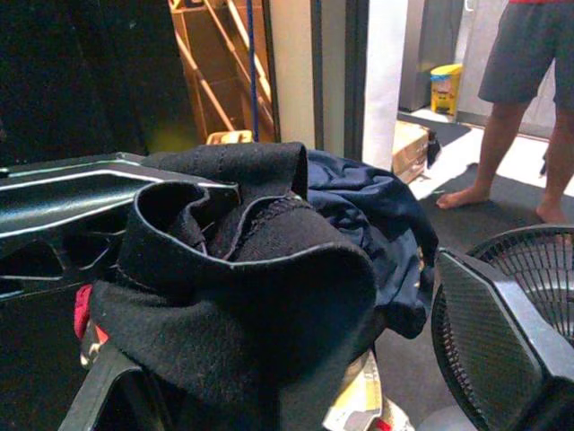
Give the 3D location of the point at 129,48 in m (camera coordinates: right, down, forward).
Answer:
(-0.216, -0.218, 0.484)

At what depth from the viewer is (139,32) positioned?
486mm

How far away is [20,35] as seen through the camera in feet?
1.313

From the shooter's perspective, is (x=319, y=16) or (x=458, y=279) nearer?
(x=458, y=279)

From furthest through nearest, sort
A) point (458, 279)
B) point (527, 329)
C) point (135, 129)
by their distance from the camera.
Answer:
point (135, 129) → point (458, 279) → point (527, 329)

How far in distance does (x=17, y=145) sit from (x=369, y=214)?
0.427 meters

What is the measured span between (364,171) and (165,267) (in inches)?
15.17

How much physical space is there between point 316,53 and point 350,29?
130 millimetres

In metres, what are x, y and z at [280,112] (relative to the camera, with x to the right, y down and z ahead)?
(-0.030, -0.325, 1.202)

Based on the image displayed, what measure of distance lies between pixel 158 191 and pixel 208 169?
37mm

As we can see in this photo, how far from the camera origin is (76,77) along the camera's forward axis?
17.80 inches

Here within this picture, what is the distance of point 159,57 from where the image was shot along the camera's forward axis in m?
0.511

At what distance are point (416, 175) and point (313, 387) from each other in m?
1.518

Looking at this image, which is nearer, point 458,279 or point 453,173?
point 458,279

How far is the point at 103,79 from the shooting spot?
0.475 m

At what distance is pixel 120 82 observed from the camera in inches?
19.31

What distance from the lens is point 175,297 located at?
0.076 meters

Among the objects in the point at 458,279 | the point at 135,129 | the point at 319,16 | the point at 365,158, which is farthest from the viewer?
the point at 365,158

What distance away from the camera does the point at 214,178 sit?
11.3 cm

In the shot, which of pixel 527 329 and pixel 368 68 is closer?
pixel 527 329

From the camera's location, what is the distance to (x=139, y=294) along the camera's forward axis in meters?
0.077

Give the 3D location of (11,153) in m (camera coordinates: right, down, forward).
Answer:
(-0.332, -0.068, 0.427)

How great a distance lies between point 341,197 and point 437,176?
49.34 inches
